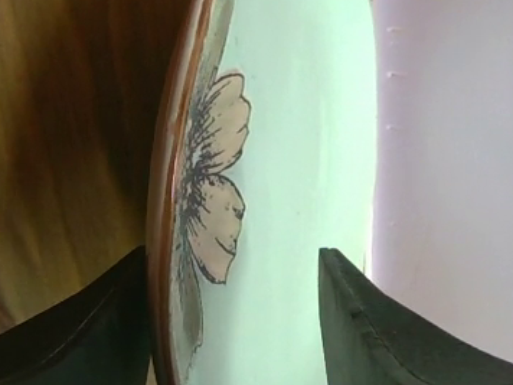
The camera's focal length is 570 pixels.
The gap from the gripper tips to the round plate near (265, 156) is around 59 mm.
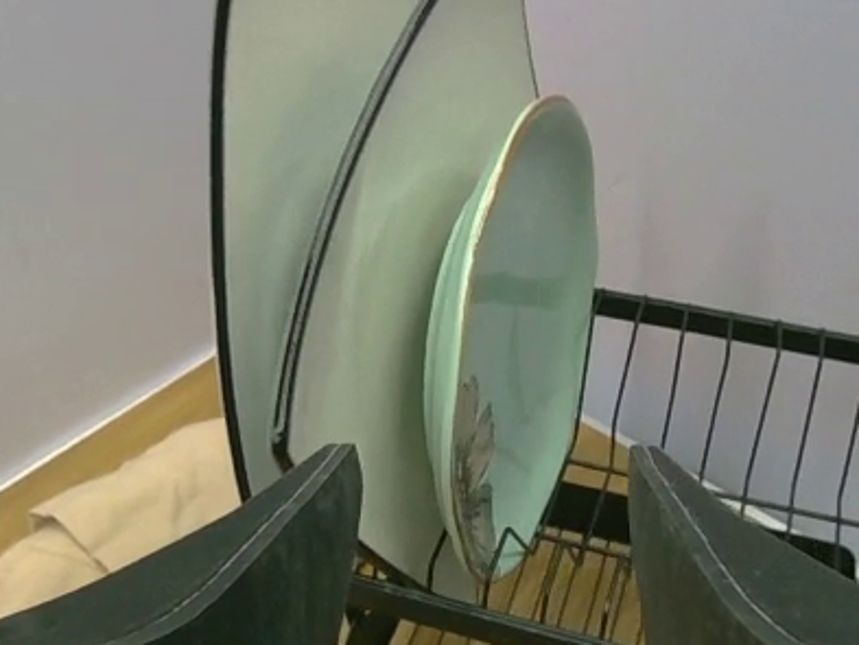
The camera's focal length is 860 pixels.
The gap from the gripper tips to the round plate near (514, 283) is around 214 mm.
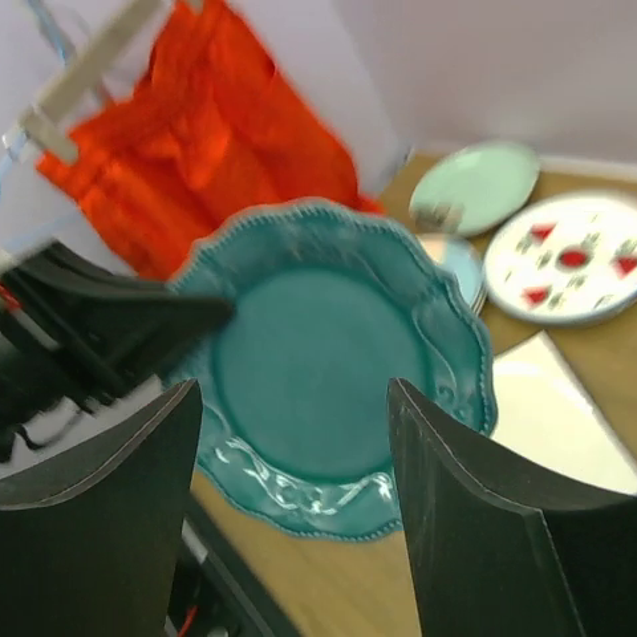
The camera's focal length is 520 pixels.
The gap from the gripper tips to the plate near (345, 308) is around 154 mm.
